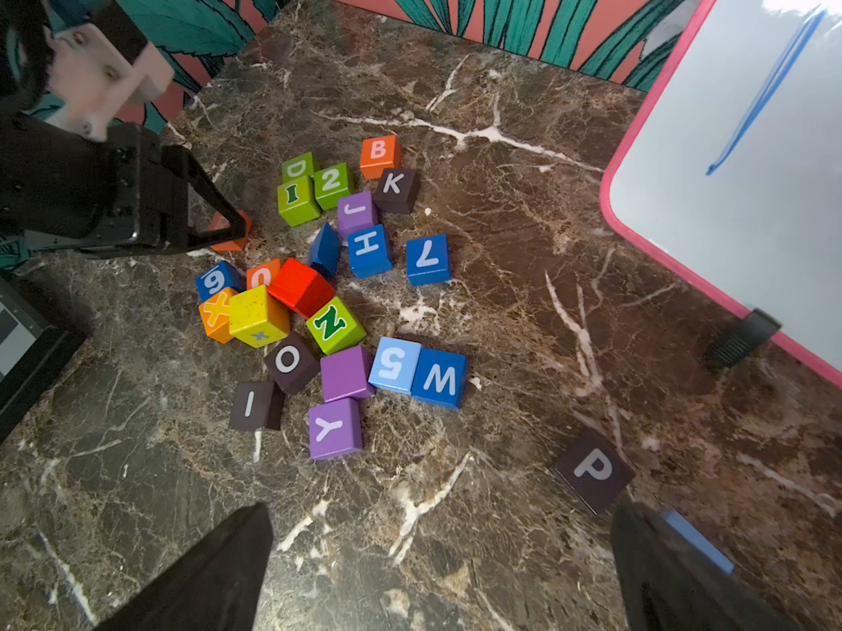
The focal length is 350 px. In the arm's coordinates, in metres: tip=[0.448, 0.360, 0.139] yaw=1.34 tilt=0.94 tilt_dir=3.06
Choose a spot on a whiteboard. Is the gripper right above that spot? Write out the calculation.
Whiteboard: at (809, 231)
Where the gripper would land: (477, 520)
Error right in the image ≈ 0.159 m
Error up in the image ≈ 0.109 m
Image right, in the arm's axes = (cos(yaw), sin(yaw)) = (cos(1.34), sin(1.34)) = (0.229, 0.973)
Image up, in the arm's axes = (-sin(yaw), cos(yaw)) = (-0.973, 0.229)
Move = error right * image right + error up * image up = 0.159 * (0.229, 0.973) + 0.109 * (-0.973, 0.229) = (-0.070, 0.180) m
Goal = tip + move = (0.448, 0.360) + (-0.070, 0.180) = (0.378, 0.540) m
Distance to move = sqrt((-0.070)^2 + 0.180^2) = 0.193 m
Lined up (within 0.02 m)? 0.193 >= 0.02, so no
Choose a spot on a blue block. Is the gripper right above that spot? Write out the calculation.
Blue block: at (441, 373)
Where the gripper would land: (477, 520)
Error right in the image ≈ -0.018 m
Error up in the image ≈ 0.075 m
Image right, in the arm's axes = (cos(yaw), sin(yaw)) = (cos(1.34), sin(1.34)) = (0.229, 0.973)
Image up, in the arm's axes = (-sin(yaw), cos(yaw)) = (-0.973, 0.229)
Move = error right * image right + error up * image up = -0.018 * (0.229, 0.973) + 0.075 * (-0.973, 0.229) = (-0.077, 0.000) m
Goal = tip + move = (0.448, 0.360) + (-0.077, 0.000) = (0.371, 0.360) m
Distance to move = sqrt((-0.077)^2 + 0.000^2) = 0.077 m
Lined up (within 0.02 m)? 0.077 >= 0.02, so no
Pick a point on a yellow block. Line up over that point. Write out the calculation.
Yellow block: at (258, 316)
Where the gripper would land: (477, 520)
Error right in the image ≈ -0.143 m
Error up in the image ≈ 0.115 m
Image right, in the arm's axes = (cos(yaw), sin(yaw)) = (cos(1.34), sin(1.34)) = (0.229, 0.973)
Image up, in the arm's axes = (-sin(yaw), cos(yaw)) = (-0.973, 0.229)
Move = error right * image right + error up * image up = -0.143 * (0.229, 0.973) + 0.115 * (-0.973, 0.229) = (-0.145, -0.113) m
Goal = tip + move = (0.448, 0.360) + (-0.145, -0.113) = (0.303, 0.247) m
Distance to move = sqrt((-0.145)^2 + (-0.113)^2) = 0.184 m
Lined up before the move (within 0.02 m)? 0.184 >= 0.02, so no
